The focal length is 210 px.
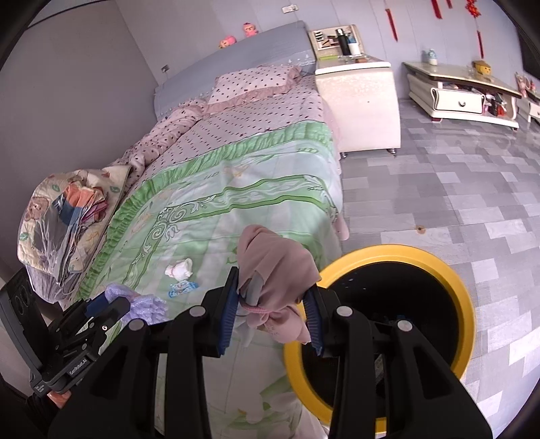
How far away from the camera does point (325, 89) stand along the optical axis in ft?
3.180

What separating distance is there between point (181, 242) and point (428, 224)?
99.8 cm

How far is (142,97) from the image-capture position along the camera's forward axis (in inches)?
75.65

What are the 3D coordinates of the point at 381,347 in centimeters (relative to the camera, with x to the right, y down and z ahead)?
(4.3, 5.0, 6.1)

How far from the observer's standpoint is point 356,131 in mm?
1116

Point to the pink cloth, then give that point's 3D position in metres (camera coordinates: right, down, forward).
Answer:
(273, 270), at (0.001, 0.025, 0.101)

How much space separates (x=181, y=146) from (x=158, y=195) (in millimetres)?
567

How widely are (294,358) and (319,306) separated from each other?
7.81 inches

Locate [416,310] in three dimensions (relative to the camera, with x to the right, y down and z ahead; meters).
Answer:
(0.248, 0.154, 0.263)

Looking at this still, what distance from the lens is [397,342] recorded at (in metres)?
0.055

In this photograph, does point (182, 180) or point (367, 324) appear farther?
point (182, 180)

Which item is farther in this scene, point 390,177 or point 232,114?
point 232,114

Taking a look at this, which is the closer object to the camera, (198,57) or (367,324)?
(367,324)

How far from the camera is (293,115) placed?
86.2 cm

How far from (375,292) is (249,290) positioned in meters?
0.287

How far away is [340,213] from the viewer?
64.2cm

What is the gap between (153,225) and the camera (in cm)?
66.7

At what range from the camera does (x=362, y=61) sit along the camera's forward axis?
84.9 cm
